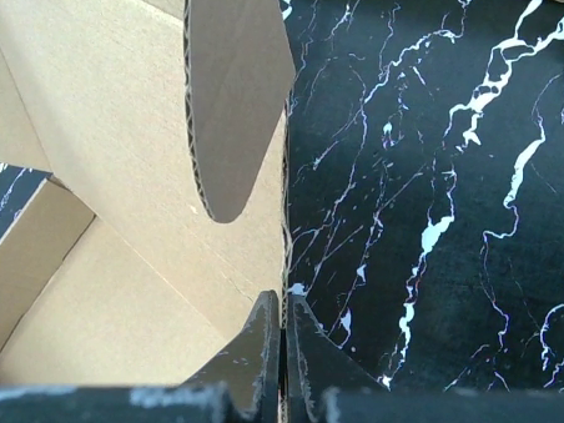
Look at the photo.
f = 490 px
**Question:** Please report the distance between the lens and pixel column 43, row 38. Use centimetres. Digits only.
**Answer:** 24.0

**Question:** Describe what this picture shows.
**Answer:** A gripper's dark jaws are closed around the edge of an open cardboard box that sits on a black surface with white marble-like veins.

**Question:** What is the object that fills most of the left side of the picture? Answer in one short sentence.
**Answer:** It is an open brown cardboard box.

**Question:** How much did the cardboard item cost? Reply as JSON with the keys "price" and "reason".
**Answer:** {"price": null, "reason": "The photo doesn't show what the cardboard item cost, so I can't tell."}

